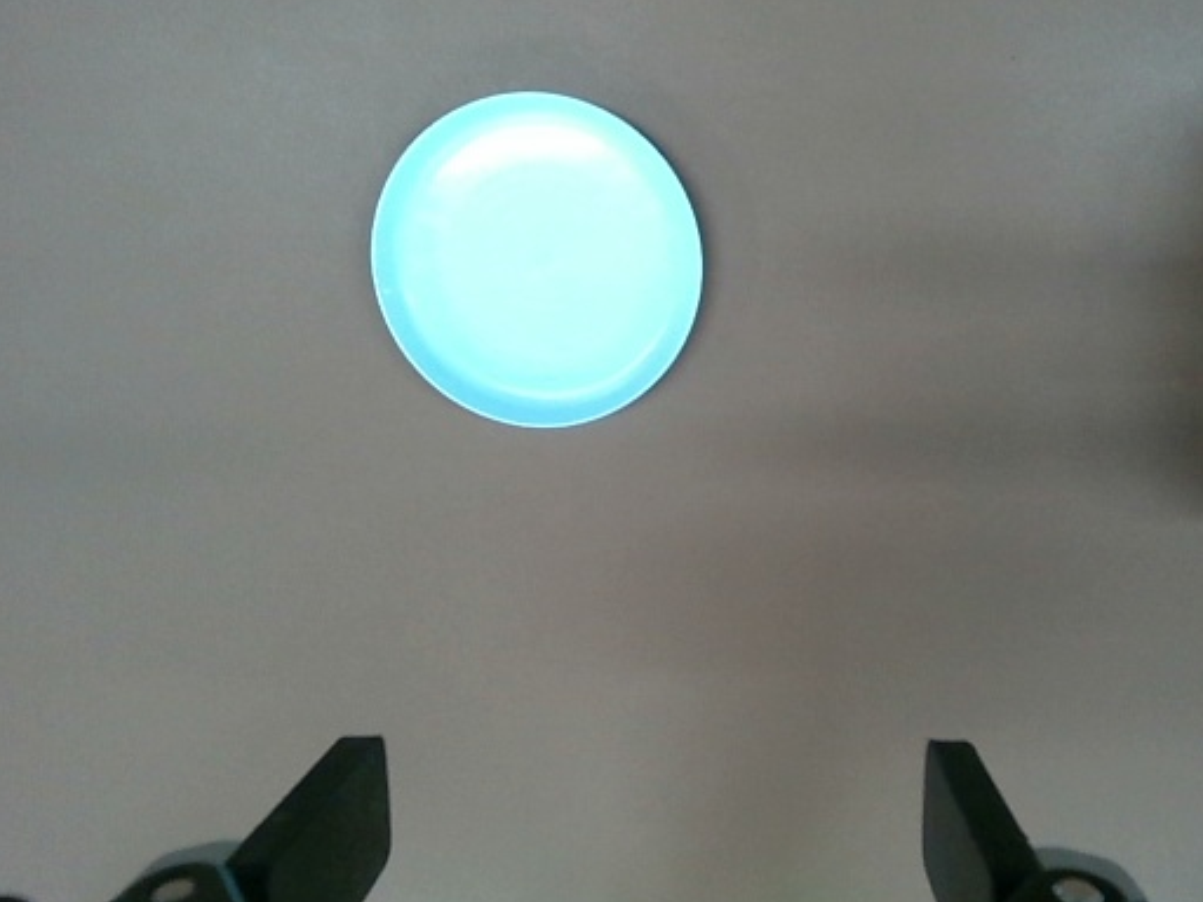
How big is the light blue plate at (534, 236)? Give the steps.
True size ≈ 18.5 cm
Edge pixels: (536, 92), (536, 426)
Apparent size = 426 − 92 = 334 px
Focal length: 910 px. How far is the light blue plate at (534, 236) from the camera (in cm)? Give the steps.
Distance = focal length × true size ÷ apparent size = 910 × 18.5 ÷ 334 = 50.4 cm
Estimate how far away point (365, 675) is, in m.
0.60
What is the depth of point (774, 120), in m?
0.50
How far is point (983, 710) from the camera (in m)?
0.61
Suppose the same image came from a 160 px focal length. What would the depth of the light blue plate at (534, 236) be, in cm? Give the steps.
Distance = focal length × true size ÷ apparent size = 160 × 18.5 ÷ 334 = 8.9 cm
